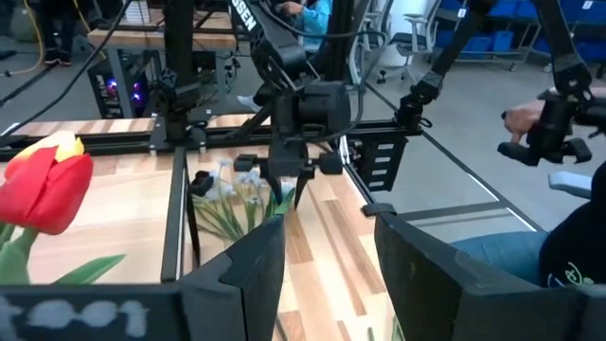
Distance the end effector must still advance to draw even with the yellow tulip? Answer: Approximately 7.1 centimeters
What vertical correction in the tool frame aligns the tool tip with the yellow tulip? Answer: 1.4 centimeters up
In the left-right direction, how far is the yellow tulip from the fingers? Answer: 14.8 centimeters to the left
